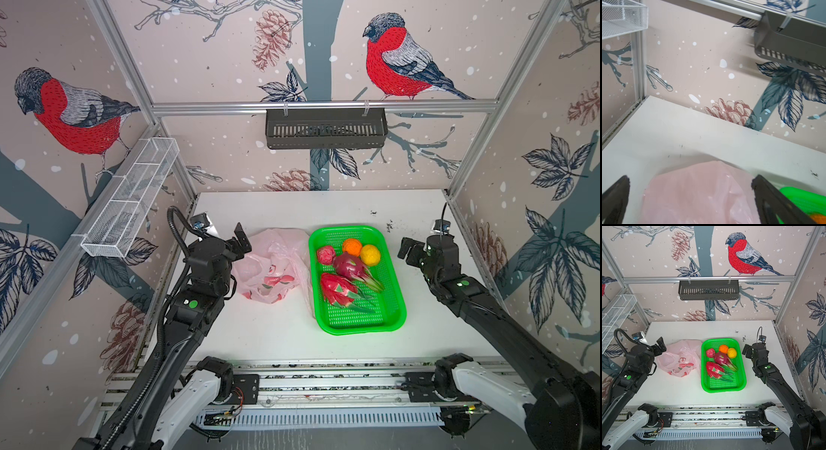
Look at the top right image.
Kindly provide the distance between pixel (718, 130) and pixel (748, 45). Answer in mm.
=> About 337 millimetres
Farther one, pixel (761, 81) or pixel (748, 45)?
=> Pixel (761, 81)
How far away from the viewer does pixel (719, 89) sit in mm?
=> About 585 millimetres
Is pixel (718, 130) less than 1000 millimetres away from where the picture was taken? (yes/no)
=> Yes
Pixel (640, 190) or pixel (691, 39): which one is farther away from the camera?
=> Pixel (691, 39)
